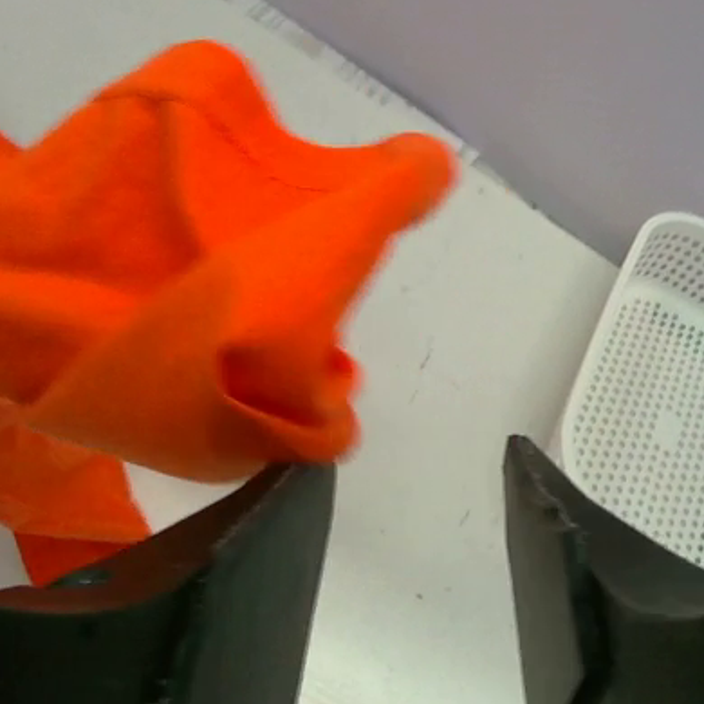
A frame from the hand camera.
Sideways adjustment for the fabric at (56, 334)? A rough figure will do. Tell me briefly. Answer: Approximately 7 centimetres to the left.
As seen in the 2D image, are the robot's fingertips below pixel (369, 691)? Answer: No.
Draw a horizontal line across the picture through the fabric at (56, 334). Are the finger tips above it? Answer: No.
